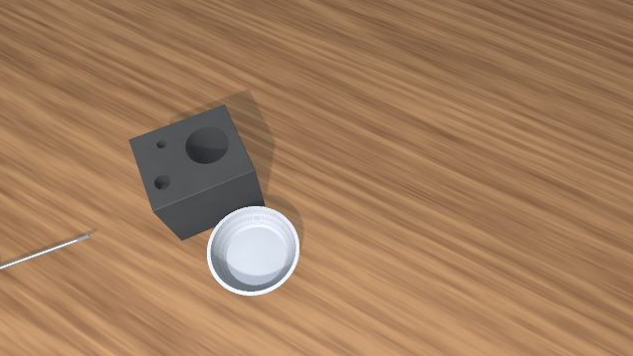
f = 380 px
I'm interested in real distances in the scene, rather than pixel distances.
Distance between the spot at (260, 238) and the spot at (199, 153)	90 mm
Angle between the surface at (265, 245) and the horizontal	0°
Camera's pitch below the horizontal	63°
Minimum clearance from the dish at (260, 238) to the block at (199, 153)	4 mm
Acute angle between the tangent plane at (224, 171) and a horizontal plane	0°
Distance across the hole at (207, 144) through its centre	34 mm
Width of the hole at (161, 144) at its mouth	8 mm
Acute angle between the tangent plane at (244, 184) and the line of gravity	0°
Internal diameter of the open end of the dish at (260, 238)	70 mm
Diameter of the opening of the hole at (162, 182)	12 mm
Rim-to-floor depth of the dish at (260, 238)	19 mm
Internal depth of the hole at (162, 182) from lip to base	13 mm
